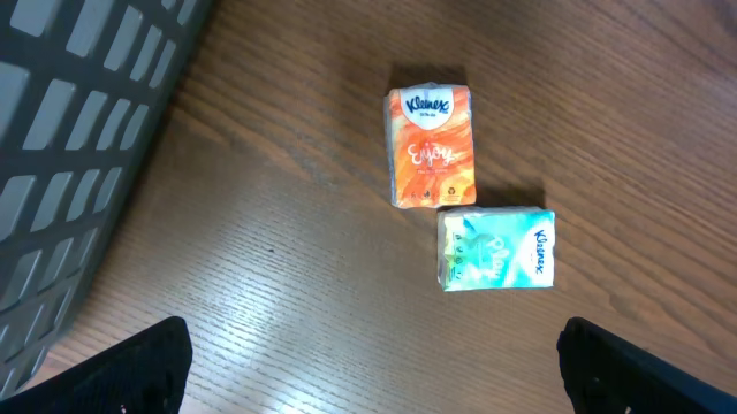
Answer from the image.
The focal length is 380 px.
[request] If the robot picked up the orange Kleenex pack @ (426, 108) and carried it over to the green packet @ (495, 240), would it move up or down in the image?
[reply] down
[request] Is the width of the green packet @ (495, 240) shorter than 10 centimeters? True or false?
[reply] true
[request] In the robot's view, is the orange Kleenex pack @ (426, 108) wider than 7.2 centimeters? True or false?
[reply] false
